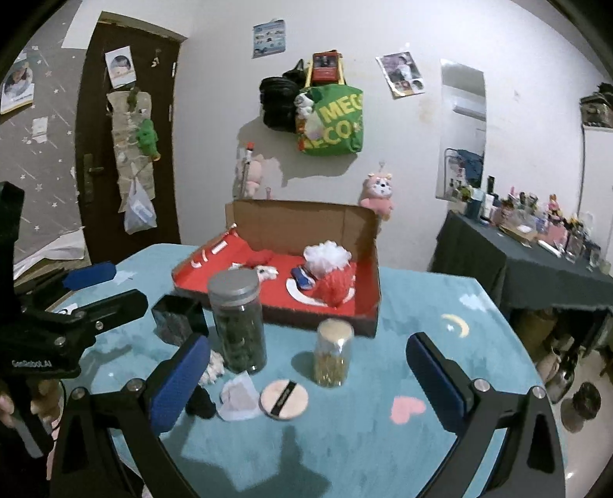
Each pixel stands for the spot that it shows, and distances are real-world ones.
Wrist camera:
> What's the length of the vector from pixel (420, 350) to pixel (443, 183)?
53.6 inches
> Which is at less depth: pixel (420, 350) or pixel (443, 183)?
pixel (420, 350)
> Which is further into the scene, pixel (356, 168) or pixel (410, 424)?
pixel (356, 168)
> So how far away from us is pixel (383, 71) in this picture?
39.5 inches
